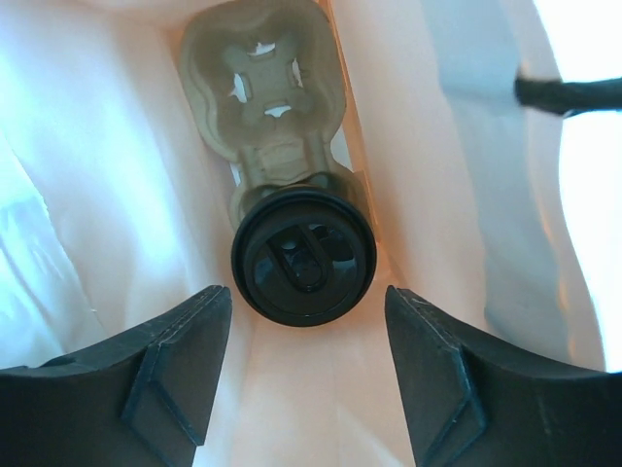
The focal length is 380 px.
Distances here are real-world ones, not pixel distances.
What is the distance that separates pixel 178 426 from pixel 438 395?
0.225 feet

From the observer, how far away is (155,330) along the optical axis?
0.097 m

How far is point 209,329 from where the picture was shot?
0.127 metres

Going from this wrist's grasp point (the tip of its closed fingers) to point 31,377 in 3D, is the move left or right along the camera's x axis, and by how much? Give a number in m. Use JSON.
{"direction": "left", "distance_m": 0.033}

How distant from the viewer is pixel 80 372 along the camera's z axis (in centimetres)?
6.2

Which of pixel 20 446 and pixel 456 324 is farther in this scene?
pixel 456 324

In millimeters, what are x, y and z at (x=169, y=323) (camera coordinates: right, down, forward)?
(-37, 24, 102)

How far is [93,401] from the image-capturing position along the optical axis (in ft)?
0.201

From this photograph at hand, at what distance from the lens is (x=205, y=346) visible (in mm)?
124

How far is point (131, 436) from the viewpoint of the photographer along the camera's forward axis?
0.244 ft

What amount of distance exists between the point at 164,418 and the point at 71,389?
0.135 ft

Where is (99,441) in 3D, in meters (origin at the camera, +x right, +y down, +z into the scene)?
(-0.035, 0.035, 0.063)

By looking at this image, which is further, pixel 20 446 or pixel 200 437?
pixel 200 437

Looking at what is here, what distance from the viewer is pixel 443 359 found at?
3.72 inches

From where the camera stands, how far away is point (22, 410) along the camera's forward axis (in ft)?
0.155

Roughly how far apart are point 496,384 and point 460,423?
21 millimetres

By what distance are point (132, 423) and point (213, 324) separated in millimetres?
57

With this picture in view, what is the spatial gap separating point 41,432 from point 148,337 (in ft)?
0.132

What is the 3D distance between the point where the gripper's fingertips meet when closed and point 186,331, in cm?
5.7

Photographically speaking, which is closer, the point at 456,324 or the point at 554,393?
the point at 554,393

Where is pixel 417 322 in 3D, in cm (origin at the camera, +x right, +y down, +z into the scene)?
(3.2, 2.7, 11.3)

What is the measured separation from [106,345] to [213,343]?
50 mm

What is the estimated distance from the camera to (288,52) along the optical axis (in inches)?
8.03

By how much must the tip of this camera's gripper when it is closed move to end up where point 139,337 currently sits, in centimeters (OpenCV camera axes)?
(-3.8, 0.7, -5.8)

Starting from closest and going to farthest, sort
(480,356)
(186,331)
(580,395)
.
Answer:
(580,395) → (480,356) → (186,331)

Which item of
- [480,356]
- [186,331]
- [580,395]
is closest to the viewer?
[580,395]
